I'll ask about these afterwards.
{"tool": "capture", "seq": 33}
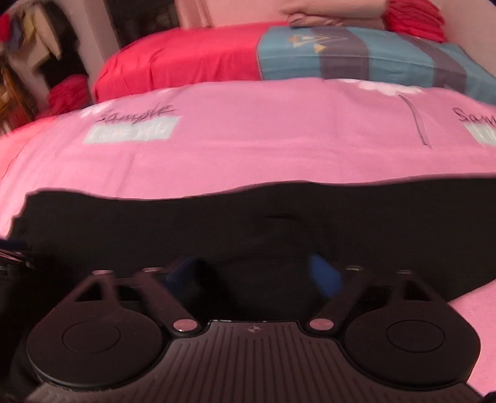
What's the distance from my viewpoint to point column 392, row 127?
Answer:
Roughly 21.4 centimetres.
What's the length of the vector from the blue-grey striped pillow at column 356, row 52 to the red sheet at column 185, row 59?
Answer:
The distance is about 58.3 centimetres.
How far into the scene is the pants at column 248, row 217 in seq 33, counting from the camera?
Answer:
Roughly 17.2 centimetres from the viewpoint.
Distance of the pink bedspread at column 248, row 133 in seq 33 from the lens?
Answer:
About 25.0 centimetres.
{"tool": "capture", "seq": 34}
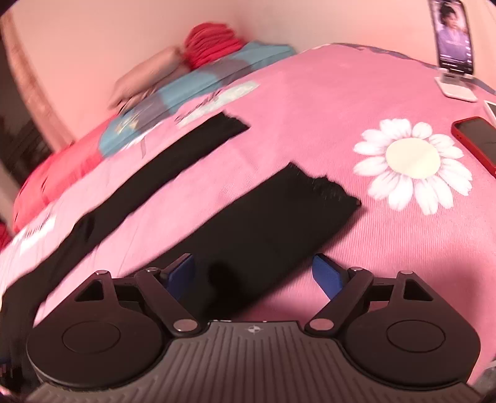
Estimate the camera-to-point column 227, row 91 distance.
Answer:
47.7 centimetres.
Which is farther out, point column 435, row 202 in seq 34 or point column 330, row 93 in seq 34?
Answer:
Point column 330, row 93 in seq 34, it's more distant.
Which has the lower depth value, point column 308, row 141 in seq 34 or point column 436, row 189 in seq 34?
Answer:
Point column 436, row 189 in seq 34, I think.
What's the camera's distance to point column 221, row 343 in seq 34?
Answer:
Point column 221, row 343 in seq 34 sits about 5.0 centimetres away.
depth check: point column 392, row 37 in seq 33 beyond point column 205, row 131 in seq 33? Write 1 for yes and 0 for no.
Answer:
1
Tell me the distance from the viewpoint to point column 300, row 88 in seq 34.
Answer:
Around 37.3 centimetres.
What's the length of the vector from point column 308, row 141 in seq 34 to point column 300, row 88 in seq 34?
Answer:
About 17.0 centimetres, straight-line.
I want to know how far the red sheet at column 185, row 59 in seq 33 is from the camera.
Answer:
It's 69.6 centimetres away.
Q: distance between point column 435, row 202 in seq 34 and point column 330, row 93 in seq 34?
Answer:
roughly 25.3 centimetres
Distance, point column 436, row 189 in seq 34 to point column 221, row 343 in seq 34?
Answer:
It's about 19.7 centimetres.
